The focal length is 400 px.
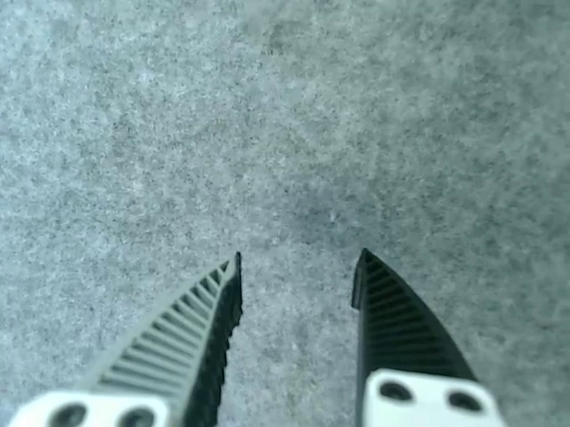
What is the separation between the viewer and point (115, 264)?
0.570 ft

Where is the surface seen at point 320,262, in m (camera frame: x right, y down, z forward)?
(0.015, 0.019, 0.162)

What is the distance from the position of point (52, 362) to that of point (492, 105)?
21.3 centimetres

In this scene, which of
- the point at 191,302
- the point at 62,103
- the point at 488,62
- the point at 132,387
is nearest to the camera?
the point at 132,387

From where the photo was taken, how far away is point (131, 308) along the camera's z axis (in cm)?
17.5

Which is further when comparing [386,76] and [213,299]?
[386,76]

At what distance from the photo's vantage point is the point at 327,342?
16.5 centimetres

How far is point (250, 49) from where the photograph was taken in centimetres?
15.6

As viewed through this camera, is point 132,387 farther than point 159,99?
No

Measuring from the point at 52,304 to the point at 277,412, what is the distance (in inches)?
4.31

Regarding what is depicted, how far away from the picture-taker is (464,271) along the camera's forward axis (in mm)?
155

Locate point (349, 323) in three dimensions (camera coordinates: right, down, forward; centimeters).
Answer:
(2.7, 4.4, 16.3)

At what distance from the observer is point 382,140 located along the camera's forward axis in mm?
153

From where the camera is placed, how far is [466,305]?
156 millimetres

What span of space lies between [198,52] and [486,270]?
14.0cm

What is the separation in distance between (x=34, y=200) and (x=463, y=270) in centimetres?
18.1

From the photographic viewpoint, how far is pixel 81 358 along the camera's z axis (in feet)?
0.591

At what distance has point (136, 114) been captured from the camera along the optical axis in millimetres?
164

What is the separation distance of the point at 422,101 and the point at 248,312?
0.108 meters

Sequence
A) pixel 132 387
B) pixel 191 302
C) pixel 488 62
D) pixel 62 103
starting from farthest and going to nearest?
pixel 62 103 → pixel 488 62 → pixel 191 302 → pixel 132 387

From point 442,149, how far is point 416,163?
11mm

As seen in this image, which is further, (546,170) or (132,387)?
(546,170)

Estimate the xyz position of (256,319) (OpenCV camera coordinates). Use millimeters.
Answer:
(-11, 44, 168)
